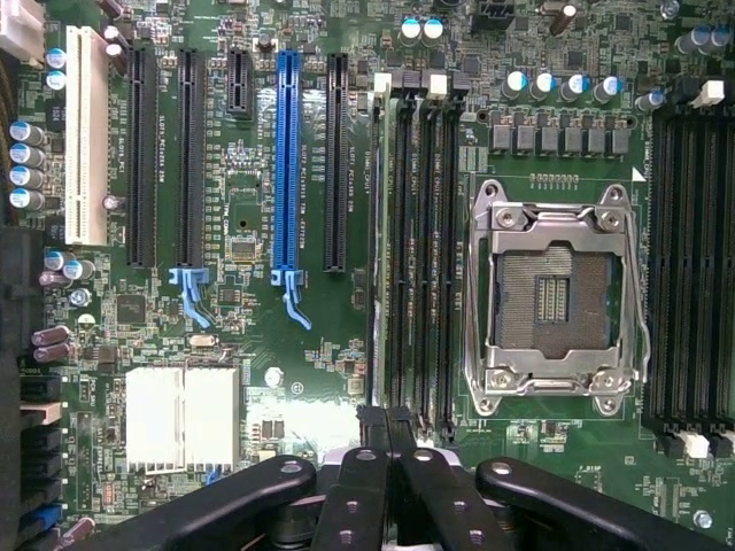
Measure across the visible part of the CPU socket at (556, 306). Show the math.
Real size ~ 8.3 cm
Endpoints: (556, 204), (556, 395)
Size in pixels = 395 - 204 = 191 px
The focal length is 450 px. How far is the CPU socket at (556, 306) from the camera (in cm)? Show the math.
Distance = focal length * real size / size in pixels = 450 * 8.3 / 191 = 19.6 cm
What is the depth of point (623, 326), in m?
0.198
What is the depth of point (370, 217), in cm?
19.5
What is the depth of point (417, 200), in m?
0.195
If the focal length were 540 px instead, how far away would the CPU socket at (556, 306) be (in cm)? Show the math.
Distance = focal length * real size / size in pixels = 540 * 8.3 / 191 = 23.5 cm
